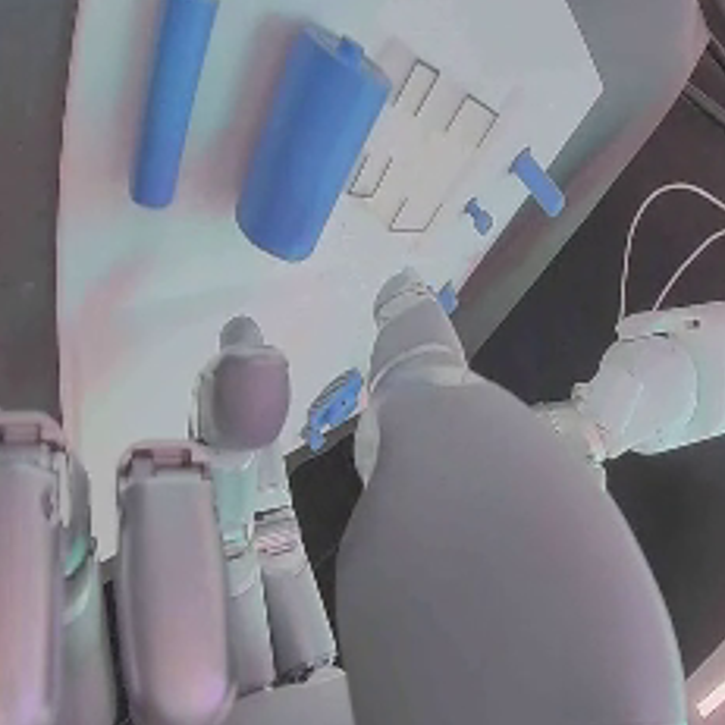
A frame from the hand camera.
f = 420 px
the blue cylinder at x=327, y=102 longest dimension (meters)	0.062
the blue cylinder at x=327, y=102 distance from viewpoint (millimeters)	110
